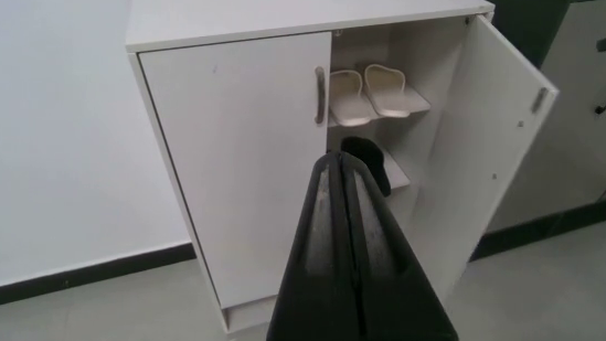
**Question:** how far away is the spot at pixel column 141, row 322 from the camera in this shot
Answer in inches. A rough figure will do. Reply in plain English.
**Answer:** The estimated depth of the spot at pixel column 141, row 322 from the camera is 35 inches.

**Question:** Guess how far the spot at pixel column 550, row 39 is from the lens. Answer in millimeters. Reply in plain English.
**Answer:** The depth of the spot at pixel column 550, row 39 is 557 millimeters.

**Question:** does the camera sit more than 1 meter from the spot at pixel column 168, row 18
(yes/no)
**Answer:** no

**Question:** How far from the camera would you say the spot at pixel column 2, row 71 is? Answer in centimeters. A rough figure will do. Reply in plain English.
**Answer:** The camera is separated from the spot at pixel column 2, row 71 by 60 centimeters.

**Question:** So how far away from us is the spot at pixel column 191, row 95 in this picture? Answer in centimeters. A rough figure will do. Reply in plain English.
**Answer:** The spot at pixel column 191, row 95 sits 43 centimeters from the camera.

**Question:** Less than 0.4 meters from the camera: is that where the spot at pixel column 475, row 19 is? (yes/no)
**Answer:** no

